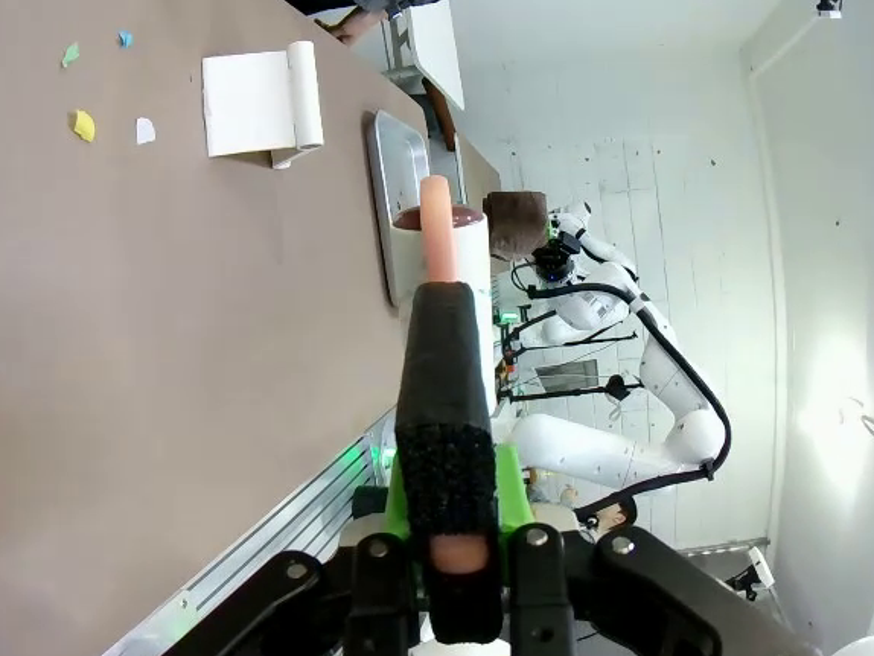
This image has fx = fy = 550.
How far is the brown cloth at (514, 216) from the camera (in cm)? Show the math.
Actual span ≈ 12.7 cm
Edges: (514, 192), (514, 259)
Span in the image = 259 − 192 = 67 px
Depth = focal length × actual span / span in the image = 550 × 12.7 / 67 = 104.3 cm
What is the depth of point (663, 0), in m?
2.76
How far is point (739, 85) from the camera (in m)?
3.41
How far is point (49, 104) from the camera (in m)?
0.28
